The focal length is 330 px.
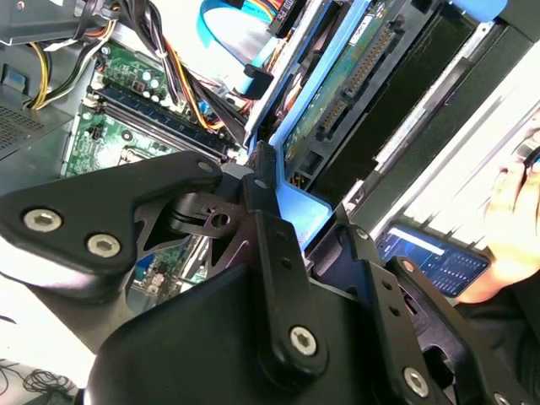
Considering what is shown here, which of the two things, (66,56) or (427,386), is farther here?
(66,56)

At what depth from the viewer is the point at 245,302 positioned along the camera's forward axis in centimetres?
7.3

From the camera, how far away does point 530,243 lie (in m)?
0.378

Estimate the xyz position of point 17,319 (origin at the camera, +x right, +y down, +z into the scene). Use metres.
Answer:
(-0.047, 0.022, 0.062)

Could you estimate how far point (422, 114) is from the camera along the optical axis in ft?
0.626

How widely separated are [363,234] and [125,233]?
8.7 centimetres

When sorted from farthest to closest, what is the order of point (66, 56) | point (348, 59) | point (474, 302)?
point (474, 302) → point (66, 56) → point (348, 59)

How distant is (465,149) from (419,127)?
235mm

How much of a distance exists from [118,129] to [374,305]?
1.129 feet

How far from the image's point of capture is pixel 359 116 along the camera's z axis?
132mm

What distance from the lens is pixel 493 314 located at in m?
0.524

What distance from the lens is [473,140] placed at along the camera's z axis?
0.373 meters

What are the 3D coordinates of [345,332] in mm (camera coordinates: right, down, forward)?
(19, 32, 80)

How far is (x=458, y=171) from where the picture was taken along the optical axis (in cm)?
39.3

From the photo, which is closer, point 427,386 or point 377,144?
point 427,386

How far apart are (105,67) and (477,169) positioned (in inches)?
16.64

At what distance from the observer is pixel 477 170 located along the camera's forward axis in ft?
1.287

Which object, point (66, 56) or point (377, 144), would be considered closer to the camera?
point (377, 144)

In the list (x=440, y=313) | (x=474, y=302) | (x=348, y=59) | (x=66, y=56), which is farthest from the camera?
(x=474, y=302)

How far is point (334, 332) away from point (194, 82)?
9.96 inches

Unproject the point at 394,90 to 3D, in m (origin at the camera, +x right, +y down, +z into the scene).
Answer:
(0.048, -0.042, 0.127)

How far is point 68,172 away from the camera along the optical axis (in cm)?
38.3
